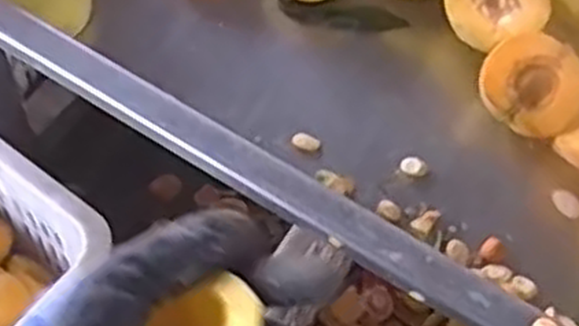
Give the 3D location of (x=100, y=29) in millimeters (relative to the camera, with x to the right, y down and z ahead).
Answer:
(-122, -87, 572)

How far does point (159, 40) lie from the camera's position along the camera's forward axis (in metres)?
0.556

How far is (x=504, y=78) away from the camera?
1.693ft

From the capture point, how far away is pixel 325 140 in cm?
52.7

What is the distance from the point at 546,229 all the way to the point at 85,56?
0.276 m

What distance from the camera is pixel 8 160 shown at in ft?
2.142

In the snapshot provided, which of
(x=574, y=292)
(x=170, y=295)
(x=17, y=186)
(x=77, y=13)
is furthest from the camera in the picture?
(x=17, y=186)

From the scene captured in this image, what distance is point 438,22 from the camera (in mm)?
576

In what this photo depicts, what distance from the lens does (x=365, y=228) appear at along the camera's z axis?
1.452ft

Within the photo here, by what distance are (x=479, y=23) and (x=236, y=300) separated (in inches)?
11.12

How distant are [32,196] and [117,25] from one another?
15.8 centimetres

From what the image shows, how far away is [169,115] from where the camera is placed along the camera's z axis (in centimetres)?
46.8

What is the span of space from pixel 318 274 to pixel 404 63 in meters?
0.262

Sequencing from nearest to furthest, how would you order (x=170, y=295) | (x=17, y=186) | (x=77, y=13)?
(x=170, y=295)
(x=77, y=13)
(x=17, y=186)

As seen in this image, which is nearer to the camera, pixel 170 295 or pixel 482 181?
pixel 170 295

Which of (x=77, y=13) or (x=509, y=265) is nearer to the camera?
(x=509, y=265)

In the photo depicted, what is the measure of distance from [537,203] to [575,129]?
0.047 m

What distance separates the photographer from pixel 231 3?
581mm

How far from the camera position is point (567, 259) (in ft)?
1.648

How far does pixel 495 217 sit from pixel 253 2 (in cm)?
20.8

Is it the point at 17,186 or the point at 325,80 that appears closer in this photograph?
the point at 325,80

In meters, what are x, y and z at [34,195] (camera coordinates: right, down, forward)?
(-0.187, 0.024, 0.648)

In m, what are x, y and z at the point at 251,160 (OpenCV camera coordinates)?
(-0.019, -0.001, 0.457)
